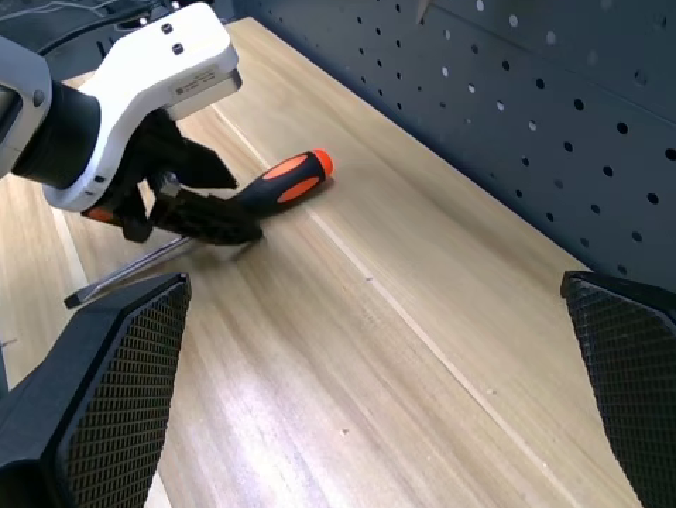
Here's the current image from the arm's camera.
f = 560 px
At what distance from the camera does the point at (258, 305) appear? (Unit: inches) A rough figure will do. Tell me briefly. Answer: Seen from the camera, the point at (258, 305) lies at a depth of 12 in.
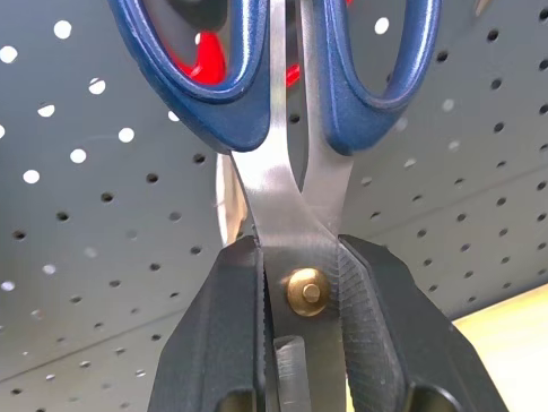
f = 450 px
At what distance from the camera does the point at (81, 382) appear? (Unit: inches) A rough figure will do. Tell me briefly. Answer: Seen from the camera, the point at (81, 382) lies at a depth of 11 in.
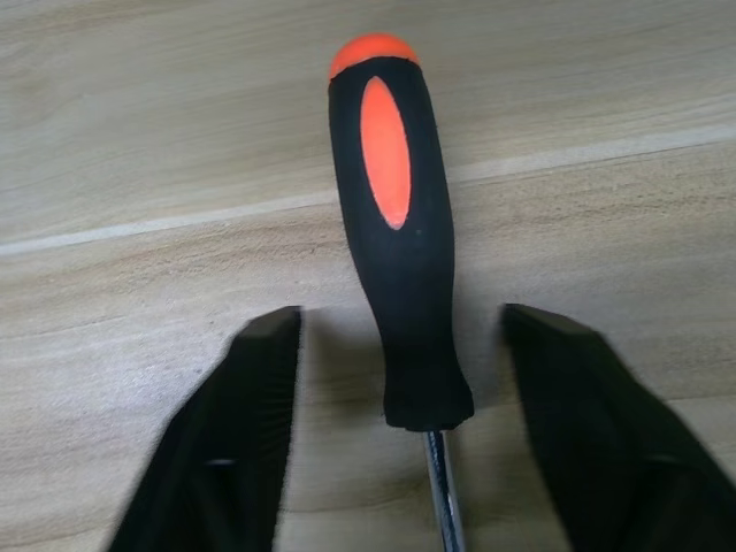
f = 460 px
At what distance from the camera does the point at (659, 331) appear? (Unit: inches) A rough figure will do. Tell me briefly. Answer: Seen from the camera, the point at (659, 331) lies at a depth of 4 in.
